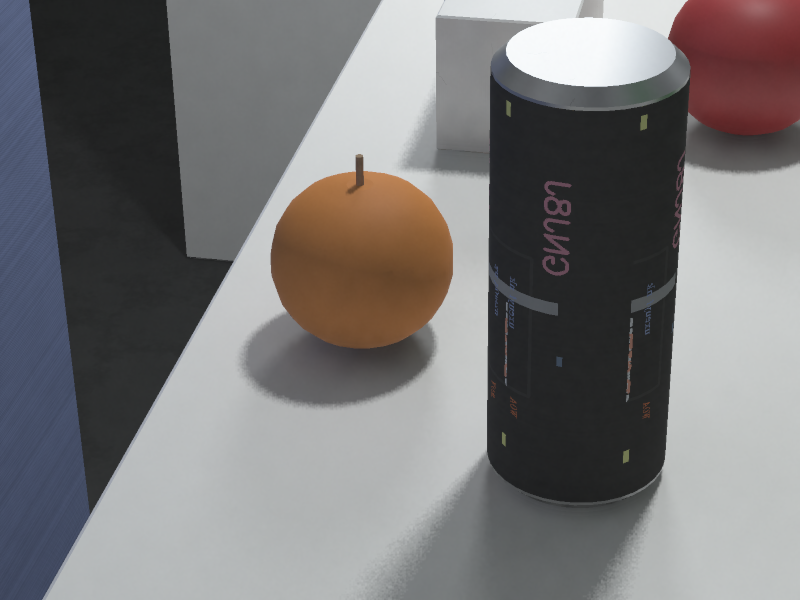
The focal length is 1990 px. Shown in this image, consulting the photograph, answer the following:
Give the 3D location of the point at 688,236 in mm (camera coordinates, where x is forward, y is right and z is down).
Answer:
(714, 104, -23)

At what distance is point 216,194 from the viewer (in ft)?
7.07

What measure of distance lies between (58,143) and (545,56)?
199.5 centimetres

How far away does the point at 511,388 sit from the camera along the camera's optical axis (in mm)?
562

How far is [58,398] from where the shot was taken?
1125mm

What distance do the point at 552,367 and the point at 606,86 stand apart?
3.33 inches

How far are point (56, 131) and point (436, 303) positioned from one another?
1.92 metres

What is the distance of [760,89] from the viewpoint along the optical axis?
74.8cm

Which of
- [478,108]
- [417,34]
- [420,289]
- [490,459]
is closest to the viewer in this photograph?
[490,459]

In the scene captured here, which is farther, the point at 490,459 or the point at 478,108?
the point at 478,108

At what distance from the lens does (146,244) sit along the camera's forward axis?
7.341 feet

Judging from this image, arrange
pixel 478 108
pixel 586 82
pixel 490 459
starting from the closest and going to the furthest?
pixel 586 82
pixel 490 459
pixel 478 108

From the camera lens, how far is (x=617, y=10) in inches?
35.16

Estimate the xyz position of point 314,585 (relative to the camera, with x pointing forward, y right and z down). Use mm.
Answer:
(548, -24, 79)

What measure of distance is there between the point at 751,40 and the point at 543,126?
255mm

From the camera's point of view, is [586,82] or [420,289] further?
[420,289]

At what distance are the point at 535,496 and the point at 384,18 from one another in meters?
0.37

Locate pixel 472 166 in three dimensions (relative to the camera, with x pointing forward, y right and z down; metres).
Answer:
(0.764, 0.028, -0.051)

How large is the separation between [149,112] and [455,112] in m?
1.81

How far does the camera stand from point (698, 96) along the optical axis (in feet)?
2.50

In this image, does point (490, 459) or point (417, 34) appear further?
point (417, 34)

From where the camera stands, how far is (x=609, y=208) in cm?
52.1

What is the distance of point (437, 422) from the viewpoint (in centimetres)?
61.5
